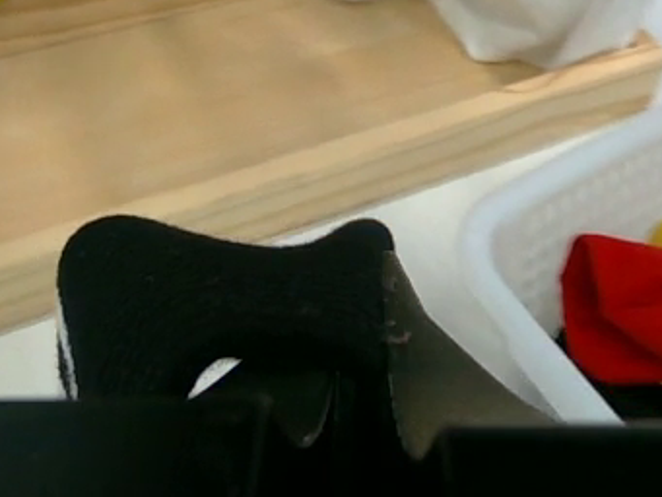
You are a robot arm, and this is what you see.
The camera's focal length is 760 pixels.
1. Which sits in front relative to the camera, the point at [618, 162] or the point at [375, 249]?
the point at [375, 249]
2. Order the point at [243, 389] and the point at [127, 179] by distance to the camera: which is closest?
the point at [243, 389]
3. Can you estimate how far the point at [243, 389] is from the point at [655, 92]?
517 millimeters
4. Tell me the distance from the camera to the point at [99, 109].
500 millimeters
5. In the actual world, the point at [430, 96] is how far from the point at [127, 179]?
208 millimeters
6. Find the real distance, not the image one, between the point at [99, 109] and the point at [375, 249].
400 millimeters
